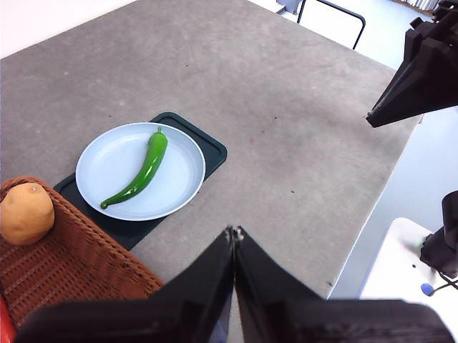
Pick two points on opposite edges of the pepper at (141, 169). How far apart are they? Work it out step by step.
Physical size ≈ 14.4 cm
Opposite edges: (117, 203), (166, 137)
Size in pixels = √((166 − 117)² + (203 − 137)²) = 82 px
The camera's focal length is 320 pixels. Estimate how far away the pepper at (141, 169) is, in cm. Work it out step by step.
Depth = focal length × physical size / size in pixels = 320 × 14.4 / 82 = 56.2 cm
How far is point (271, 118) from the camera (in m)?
0.673
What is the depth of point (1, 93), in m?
0.620
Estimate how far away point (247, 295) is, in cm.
9.4
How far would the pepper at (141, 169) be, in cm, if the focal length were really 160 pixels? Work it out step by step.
Depth = focal length × physical size / size in pixels = 160 × 14.4 / 82 = 28.1 cm
